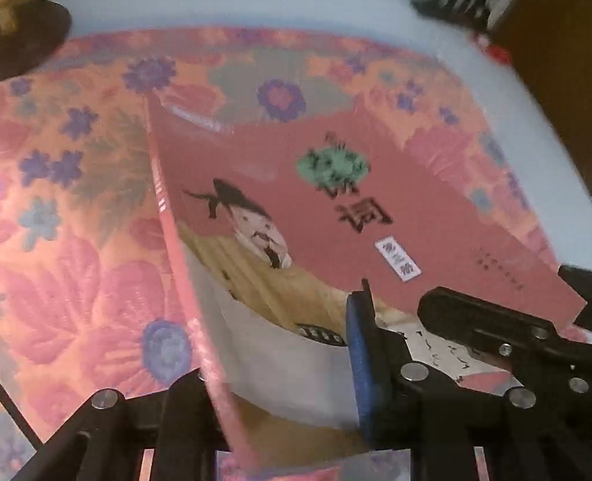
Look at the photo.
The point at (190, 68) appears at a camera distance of 268 millimetres.
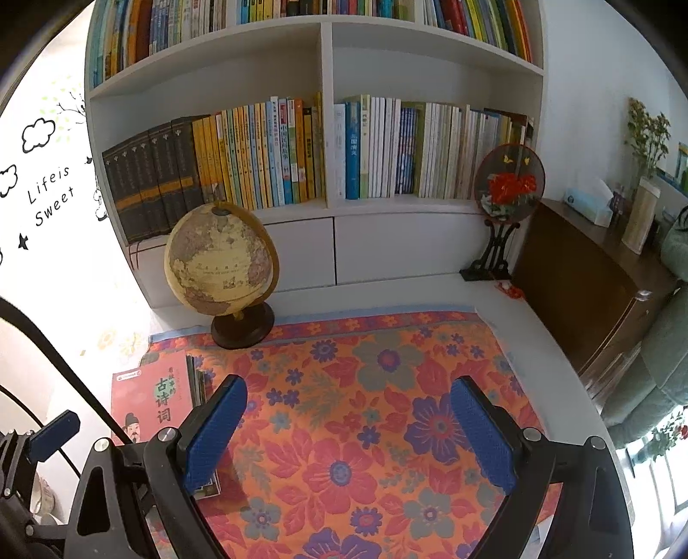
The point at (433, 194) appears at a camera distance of 546 millimetres.
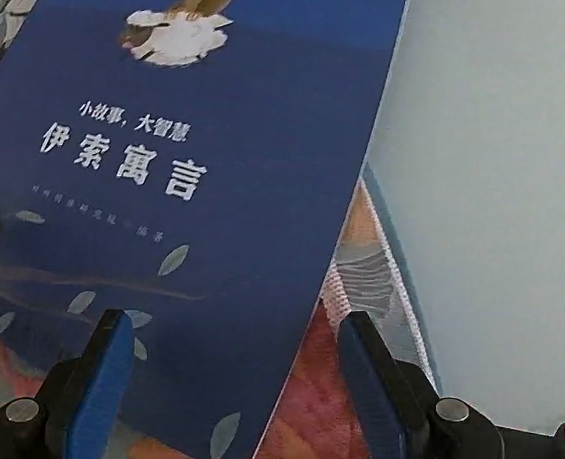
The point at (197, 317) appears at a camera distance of 130 millimetres.
